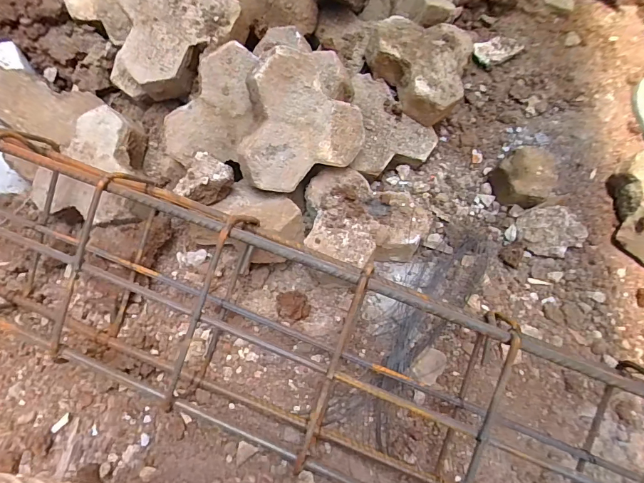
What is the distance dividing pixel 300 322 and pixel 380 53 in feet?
1.646

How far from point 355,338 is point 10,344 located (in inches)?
19.25

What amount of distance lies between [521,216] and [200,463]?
0.641 meters

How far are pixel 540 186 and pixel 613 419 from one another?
38.2 centimetres

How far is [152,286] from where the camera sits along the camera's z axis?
1.964 ft

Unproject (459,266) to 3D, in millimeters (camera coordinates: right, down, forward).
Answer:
(231, 41, 665)

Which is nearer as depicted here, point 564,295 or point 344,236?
point 344,236

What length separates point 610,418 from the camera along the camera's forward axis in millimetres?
596

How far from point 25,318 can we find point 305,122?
0.491 meters

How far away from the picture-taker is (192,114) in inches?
23.23

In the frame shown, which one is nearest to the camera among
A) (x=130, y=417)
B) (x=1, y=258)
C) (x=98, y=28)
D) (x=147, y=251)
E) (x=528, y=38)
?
(x=130, y=417)

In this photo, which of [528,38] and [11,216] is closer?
[11,216]

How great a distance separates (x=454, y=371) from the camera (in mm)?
575

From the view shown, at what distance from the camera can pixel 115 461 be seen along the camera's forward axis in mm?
500

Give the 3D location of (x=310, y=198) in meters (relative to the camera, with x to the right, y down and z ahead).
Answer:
(-0.018, -0.067, 0.618)

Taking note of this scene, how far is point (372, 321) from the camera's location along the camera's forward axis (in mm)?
583

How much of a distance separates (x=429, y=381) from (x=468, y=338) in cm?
9.3

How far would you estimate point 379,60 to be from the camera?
0.717 m

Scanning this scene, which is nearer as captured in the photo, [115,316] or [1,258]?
[115,316]

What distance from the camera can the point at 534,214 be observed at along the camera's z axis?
70.3 cm

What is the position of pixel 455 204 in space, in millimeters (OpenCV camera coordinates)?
(249, -70, 739)

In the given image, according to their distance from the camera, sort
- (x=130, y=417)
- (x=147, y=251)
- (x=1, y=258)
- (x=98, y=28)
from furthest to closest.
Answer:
1. (x=98, y=28)
2. (x=1, y=258)
3. (x=147, y=251)
4. (x=130, y=417)

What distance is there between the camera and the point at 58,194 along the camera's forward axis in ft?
2.013
